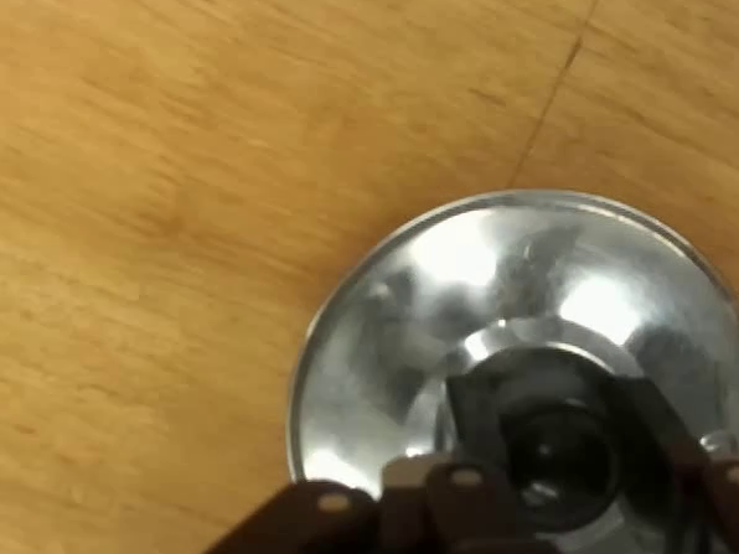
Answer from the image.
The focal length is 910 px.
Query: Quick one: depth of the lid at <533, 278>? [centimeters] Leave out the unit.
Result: 16.3
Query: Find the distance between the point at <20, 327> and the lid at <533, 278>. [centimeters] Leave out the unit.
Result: 10.8
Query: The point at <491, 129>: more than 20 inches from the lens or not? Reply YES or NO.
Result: NO.
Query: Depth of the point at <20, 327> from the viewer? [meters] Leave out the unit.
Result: 0.193
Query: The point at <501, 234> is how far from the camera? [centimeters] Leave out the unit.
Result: 16.3
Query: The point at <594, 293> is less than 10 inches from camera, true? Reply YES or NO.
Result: YES.
